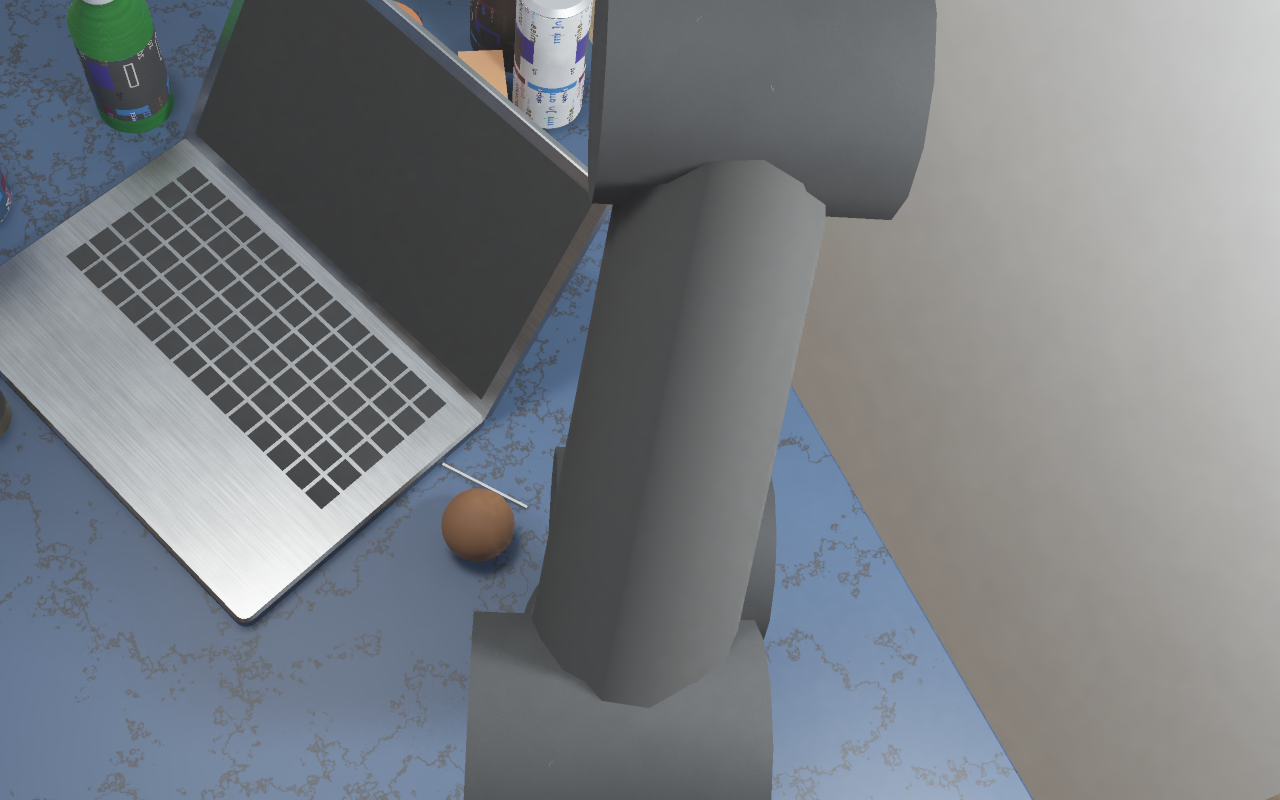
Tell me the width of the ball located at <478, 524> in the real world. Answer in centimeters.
Around 4.5 cm

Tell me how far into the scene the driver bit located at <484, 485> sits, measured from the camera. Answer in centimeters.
Around 100.9 cm

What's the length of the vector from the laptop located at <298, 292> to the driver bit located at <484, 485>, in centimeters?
Around 19.2 cm

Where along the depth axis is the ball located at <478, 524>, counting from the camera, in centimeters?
Around 95.1 cm

